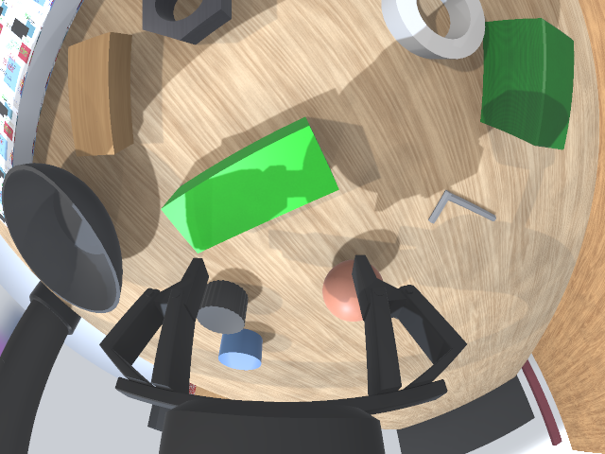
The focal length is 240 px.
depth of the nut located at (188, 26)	71 mm.
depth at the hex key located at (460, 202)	144 mm.
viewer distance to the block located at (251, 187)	109 mm.
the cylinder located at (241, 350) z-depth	198 mm.
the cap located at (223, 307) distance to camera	159 mm.
